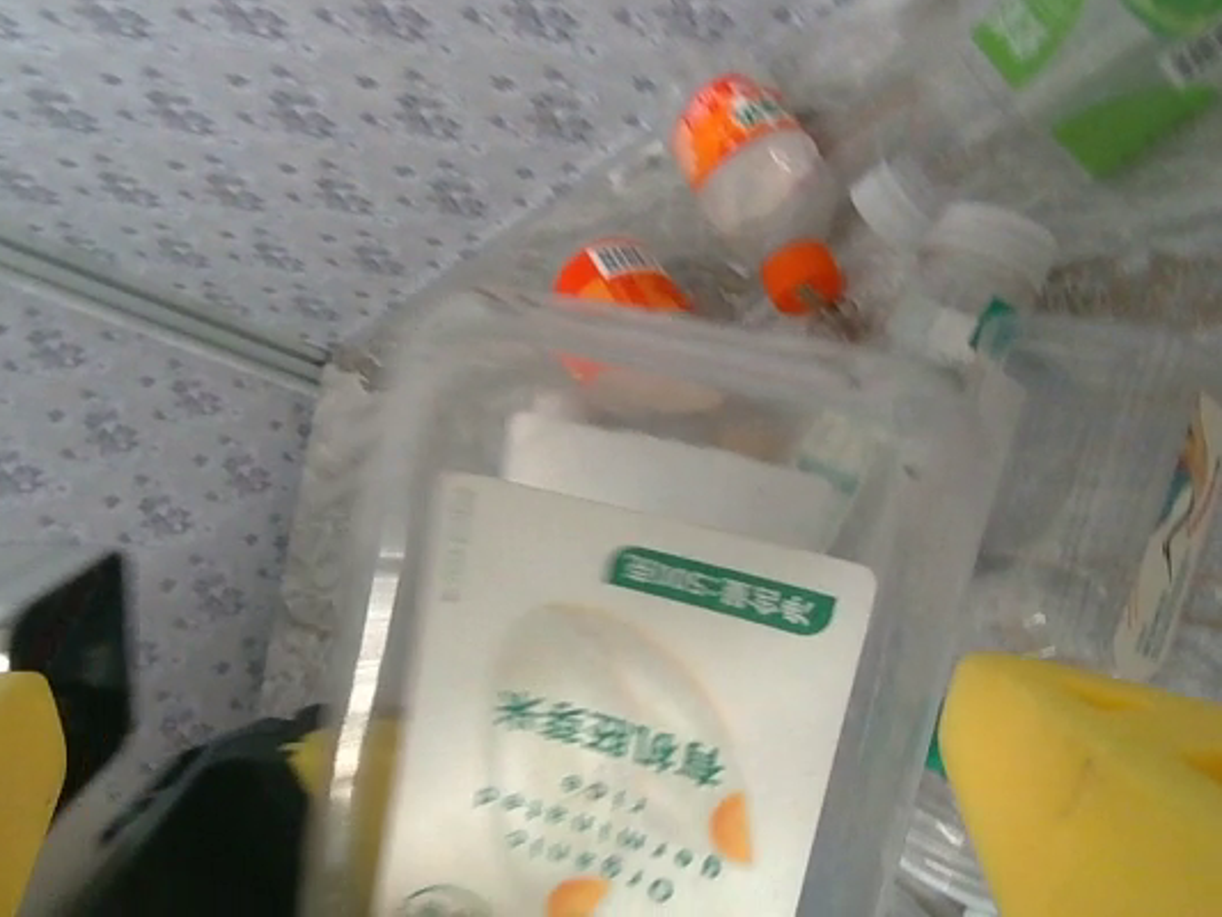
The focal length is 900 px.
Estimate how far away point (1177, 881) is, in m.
0.06
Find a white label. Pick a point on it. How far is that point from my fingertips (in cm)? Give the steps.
Where the fingertips would meet: pixel (501, 706), depth: about 9.3 cm
White label: pixel (633, 677), depth: about 12.7 cm
Ahead = object depth - fingertip depth = 12.7 - 9.3 = 3.4 cm
Right of the fingertips: about 1.9 cm
Down from the fingertips: about 0.8 cm
Total distance = sqrt(ahead^2 + right^2 + down^2) = sqrt(3.4^2 + 1.9^2 + 0.8^2) = 4.0 cm
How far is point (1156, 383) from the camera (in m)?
0.28
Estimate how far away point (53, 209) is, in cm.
73.3
